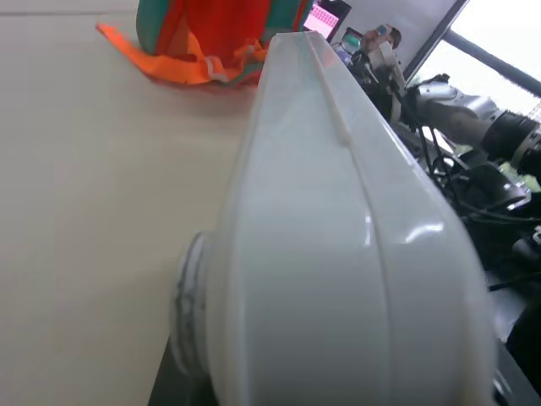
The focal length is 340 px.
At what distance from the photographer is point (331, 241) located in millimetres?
54

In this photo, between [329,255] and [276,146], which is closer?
[329,255]

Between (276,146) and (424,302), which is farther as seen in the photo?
(276,146)

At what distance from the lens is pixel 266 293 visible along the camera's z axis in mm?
51

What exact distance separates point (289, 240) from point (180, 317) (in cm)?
2.2

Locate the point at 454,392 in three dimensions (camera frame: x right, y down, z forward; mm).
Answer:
(28, 29, 50)

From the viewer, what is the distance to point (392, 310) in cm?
4.9

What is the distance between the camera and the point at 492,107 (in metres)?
0.410

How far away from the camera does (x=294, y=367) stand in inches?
1.96

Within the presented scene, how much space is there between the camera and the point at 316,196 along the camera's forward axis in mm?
61

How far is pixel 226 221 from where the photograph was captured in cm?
6.0

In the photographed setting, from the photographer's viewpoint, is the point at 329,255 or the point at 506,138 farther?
the point at 506,138

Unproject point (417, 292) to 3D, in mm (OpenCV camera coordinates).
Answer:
(22, 13, 51)

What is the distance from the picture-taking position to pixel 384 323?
0.049m

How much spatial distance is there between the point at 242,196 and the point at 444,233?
35 mm

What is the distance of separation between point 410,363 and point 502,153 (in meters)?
0.437

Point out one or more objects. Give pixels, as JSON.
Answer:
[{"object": "backpack", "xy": [210, 35]}]

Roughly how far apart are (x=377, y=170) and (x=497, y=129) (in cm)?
42.0
